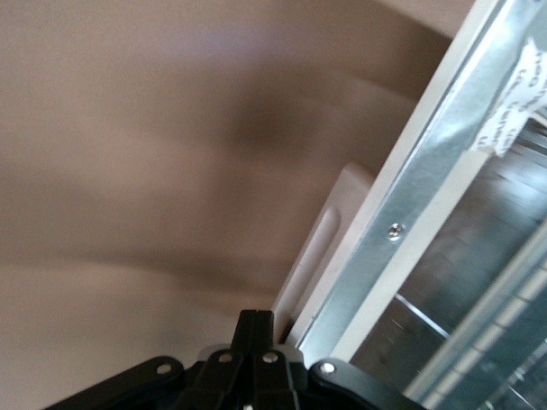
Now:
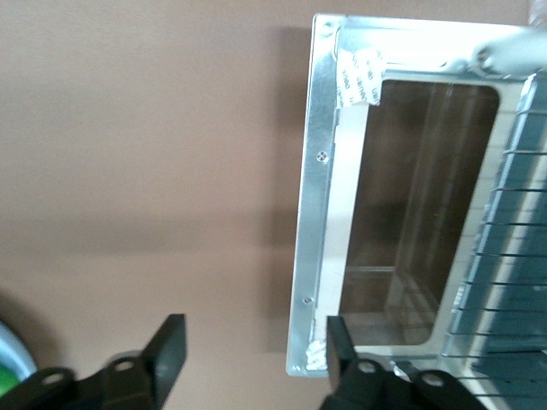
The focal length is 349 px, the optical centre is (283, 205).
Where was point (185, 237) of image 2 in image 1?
[75, 236]
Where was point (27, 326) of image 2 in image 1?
out of view
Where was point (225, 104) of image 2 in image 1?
[204, 49]
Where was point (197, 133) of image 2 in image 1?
[142, 80]
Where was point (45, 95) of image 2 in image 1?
out of view
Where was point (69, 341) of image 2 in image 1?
out of view
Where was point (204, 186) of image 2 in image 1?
[129, 168]
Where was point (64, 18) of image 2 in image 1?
out of view
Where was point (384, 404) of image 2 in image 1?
on the gripper
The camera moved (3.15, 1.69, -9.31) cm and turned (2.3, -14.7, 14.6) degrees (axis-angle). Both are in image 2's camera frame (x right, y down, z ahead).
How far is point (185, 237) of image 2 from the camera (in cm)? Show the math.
Match in image 1: (75, 236)
Lens distortion: small
With the camera's turn undone = (75, 236) rotated by (-2.3, 14.7, -14.6) degrees = (195, 282)
Parallax in y = 282 - 237 = 45 px
Pixels from centre = 282 - 205 = 77 px
Depth = (focal length × move down - pixels from centre × move ahead) / parallax = (349 × 1.69 - 77 × (-9.31)) / 45 = (589.81 - (-716.87)) / 45 = 1306.68 / 45 = 29.0 cm
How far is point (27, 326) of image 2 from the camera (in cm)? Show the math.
Match in image 1: out of view, so can't triangulate
Depth ≈ 30.7 cm
